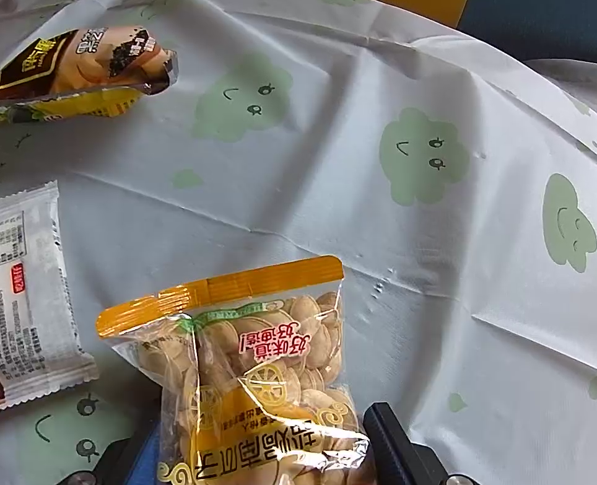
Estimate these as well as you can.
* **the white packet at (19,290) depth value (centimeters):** 10.7
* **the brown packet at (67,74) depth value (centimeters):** 13.8
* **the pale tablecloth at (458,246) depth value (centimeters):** 15.1
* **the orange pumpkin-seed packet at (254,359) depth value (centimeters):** 10.2
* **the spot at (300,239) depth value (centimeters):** 14.5
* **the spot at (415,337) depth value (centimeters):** 13.1
